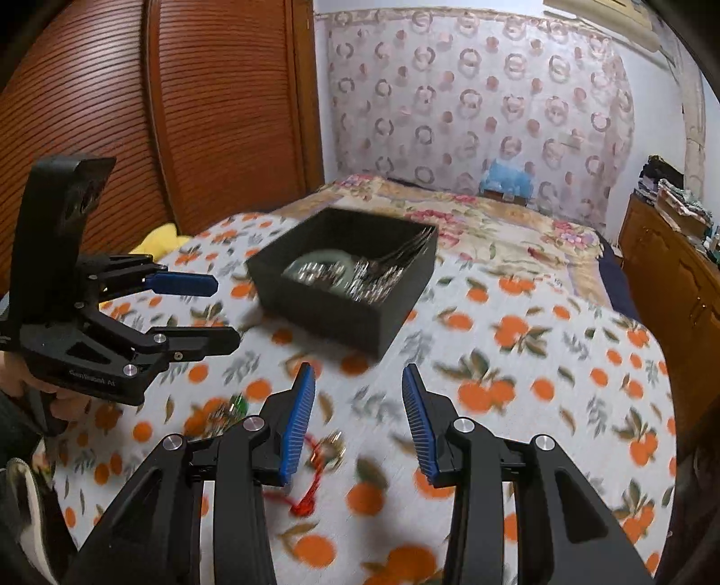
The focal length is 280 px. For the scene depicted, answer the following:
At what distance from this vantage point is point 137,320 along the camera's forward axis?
258mm

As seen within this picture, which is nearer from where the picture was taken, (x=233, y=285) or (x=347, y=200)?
(x=233, y=285)

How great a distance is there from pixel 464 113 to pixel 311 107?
114.3 centimetres

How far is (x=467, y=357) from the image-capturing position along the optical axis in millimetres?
203

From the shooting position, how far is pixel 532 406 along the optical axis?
6.40 inches

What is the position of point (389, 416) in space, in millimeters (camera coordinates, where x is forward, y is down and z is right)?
(172, 75, 20)

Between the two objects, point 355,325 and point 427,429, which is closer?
point 427,429

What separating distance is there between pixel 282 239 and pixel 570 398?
0.945ft

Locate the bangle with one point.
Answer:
(333, 261)

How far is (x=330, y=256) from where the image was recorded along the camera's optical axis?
0.882 ft

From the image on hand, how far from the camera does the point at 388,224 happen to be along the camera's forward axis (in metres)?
0.272

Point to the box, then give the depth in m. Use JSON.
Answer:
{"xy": [360, 320], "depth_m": 0.186}

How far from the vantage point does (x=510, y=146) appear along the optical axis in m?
1.500

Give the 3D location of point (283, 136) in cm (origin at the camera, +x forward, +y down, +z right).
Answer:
(109.6, -78.5, -35.5)

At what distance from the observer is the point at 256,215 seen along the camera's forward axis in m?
0.442

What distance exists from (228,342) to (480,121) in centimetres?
208.0

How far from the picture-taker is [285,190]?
1248 mm

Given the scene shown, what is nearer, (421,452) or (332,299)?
(421,452)

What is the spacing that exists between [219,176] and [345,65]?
1614 mm
